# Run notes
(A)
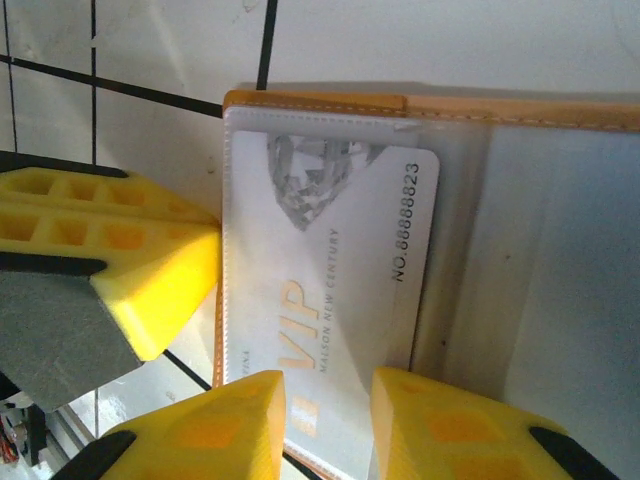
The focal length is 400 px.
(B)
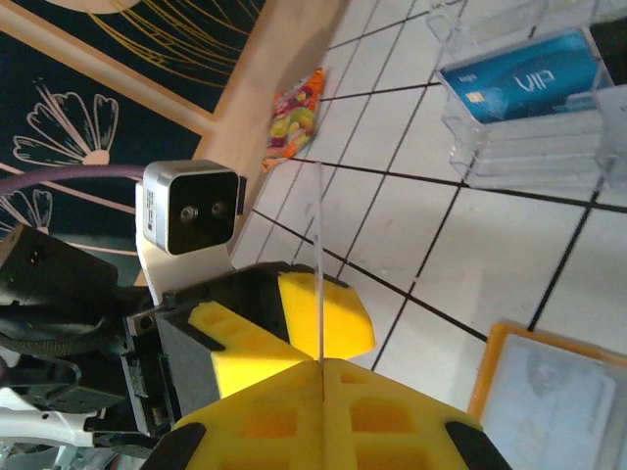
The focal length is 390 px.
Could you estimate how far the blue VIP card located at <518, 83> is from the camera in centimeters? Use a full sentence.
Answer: From where the picture was taken, the blue VIP card located at <518, 83> is about 23.0 cm away.
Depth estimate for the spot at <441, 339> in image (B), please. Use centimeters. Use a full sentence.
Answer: The camera depth at the spot at <441, 339> in image (B) is 27.6 cm.
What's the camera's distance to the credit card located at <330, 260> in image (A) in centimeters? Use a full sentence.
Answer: The range from the camera to the credit card located at <330, 260> in image (A) is 9.3 cm.
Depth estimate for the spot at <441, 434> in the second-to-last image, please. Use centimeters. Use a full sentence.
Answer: In camera coordinates, the spot at <441, 434> in the second-to-last image has a depth of 6.3 cm.
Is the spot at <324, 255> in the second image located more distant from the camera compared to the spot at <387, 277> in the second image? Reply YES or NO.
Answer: YES.
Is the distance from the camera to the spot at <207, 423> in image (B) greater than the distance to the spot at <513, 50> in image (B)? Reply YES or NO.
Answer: NO.
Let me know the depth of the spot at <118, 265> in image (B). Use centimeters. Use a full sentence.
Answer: The distance between the lens and the spot at <118, 265> in image (B) is 66.4 cm.
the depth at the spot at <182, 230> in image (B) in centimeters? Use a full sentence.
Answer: Judging by eye, the spot at <182, 230> in image (B) is 18.6 cm from the camera.
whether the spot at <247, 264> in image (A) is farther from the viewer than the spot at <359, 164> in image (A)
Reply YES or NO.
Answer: YES.
